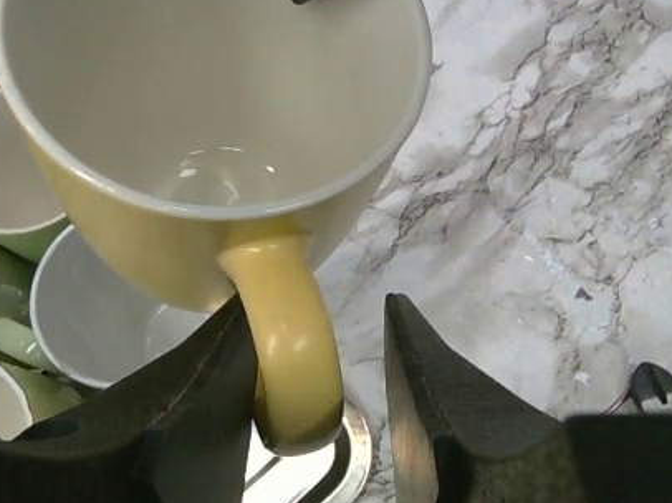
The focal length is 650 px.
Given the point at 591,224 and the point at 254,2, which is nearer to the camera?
the point at 254,2

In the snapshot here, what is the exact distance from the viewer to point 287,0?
0.504 feet

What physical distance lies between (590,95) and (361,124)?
0.30 meters

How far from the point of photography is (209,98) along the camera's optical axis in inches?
6.85

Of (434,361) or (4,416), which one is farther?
(4,416)

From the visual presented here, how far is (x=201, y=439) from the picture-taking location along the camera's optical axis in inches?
3.68

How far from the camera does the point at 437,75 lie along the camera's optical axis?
414 millimetres

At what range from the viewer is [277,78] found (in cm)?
17.0

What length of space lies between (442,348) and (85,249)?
0.749 ft

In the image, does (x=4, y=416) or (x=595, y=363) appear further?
(x=595, y=363)

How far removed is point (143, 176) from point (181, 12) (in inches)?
1.74

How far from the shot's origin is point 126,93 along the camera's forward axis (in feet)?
0.52

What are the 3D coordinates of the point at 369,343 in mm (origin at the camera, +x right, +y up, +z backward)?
(19, -51, -365)

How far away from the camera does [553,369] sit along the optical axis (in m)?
0.35

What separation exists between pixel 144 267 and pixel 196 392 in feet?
0.16

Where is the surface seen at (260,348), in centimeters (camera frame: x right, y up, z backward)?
(-1.3, -1.7, -11.3)

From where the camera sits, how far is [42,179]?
0.35 metres
